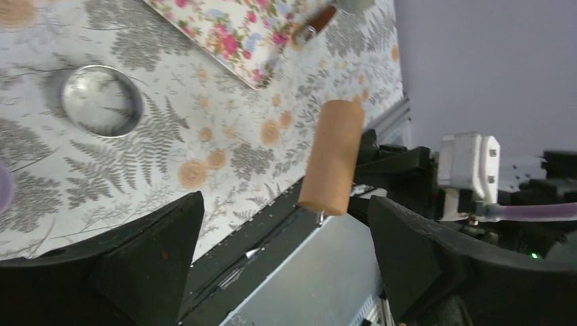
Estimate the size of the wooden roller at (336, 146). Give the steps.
Physical size ≈ 9.8 cm
Edge pixels: (320, 211), (348, 101)
Size in the image = √((348 − 320)² + (211 − 101)²) = 114 px
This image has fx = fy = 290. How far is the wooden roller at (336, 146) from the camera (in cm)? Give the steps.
Depth = focal length × physical size / size in the image = 290 × 9.8 / 114 = 24.9 cm
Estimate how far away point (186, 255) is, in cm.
12.5
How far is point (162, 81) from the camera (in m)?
0.348
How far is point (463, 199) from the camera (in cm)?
20.3
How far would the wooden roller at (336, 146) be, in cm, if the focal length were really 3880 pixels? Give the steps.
Depth = focal length × physical size / size in the image = 3880 × 9.8 / 114 = 333.5 cm
